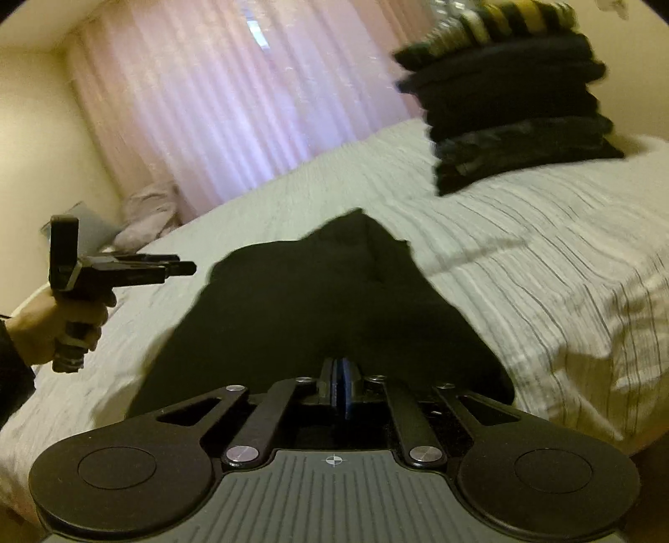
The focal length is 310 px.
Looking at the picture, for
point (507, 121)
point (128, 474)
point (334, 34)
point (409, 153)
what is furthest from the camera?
point (334, 34)

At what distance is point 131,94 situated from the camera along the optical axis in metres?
1.577

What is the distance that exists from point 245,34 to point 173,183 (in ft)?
3.894

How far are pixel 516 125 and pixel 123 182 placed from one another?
8.492 feet

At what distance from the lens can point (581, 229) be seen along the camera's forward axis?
0.662 ft

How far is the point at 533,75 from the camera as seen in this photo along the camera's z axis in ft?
0.856

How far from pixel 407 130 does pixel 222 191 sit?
1.388 meters

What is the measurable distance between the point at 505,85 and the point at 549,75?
0.066 m

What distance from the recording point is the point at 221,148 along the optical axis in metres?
1.887

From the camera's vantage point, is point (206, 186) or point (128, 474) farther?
point (206, 186)

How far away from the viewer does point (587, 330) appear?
0.143 m

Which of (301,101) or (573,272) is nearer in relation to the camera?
(573,272)

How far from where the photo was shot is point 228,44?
1495 millimetres

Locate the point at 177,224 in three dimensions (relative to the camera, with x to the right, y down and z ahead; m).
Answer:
(-1.160, -0.473, 2.041)

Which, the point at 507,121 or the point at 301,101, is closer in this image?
the point at 507,121

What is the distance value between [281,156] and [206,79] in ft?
2.596

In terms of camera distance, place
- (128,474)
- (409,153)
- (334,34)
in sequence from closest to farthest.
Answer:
(128,474) → (409,153) → (334,34)

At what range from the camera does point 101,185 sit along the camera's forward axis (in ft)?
5.911

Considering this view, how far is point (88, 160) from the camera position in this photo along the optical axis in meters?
1.669

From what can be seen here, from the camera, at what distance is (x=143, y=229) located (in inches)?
68.76

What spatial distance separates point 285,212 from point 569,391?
2.684 feet

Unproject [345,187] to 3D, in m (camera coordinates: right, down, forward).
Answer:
(0.024, -0.273, 0.810)

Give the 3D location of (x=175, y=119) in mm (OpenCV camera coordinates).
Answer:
(-1126, -1192, 1744)
